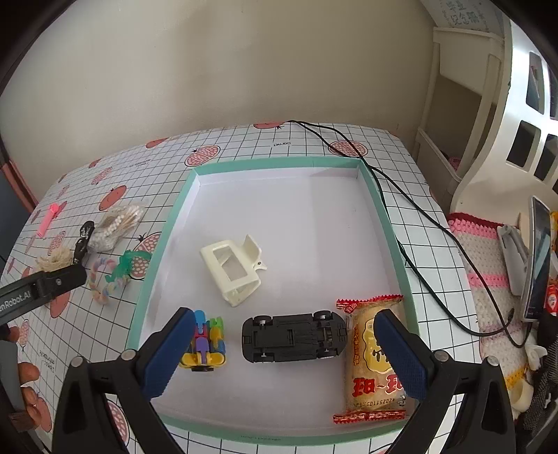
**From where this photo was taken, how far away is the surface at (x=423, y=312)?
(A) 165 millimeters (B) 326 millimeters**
(A) 165 millimeters

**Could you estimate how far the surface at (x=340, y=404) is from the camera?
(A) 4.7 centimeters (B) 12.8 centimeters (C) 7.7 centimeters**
(B) 12.8 centimeters

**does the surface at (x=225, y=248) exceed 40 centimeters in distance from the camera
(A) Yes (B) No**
(B) No

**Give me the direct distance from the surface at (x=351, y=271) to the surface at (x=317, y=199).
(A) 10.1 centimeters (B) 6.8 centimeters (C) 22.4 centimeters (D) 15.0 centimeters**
(A) 10.1 centimeters

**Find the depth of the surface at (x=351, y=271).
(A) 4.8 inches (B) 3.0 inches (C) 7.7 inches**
(C) 7.7 inches

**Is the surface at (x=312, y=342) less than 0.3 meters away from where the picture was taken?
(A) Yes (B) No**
(A) Yes

